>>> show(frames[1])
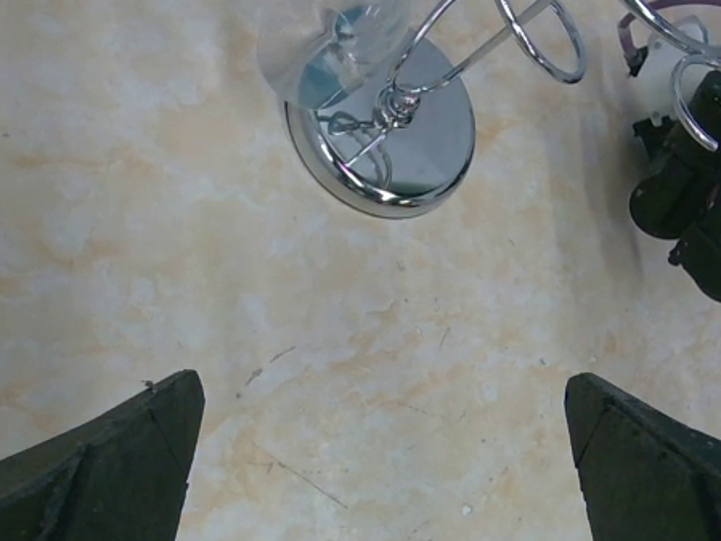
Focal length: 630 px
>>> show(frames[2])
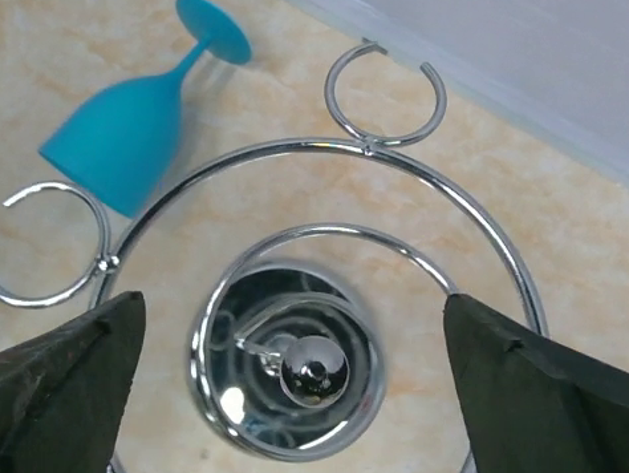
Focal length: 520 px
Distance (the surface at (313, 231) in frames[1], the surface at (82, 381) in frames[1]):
0.168 m.
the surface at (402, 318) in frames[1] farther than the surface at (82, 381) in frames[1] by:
0.096 m.
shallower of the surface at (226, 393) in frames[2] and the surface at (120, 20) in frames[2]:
The surface at (226, 393) in frames[2].
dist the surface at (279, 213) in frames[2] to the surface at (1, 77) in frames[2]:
0.276 m.
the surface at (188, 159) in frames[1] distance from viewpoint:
0.394 m.
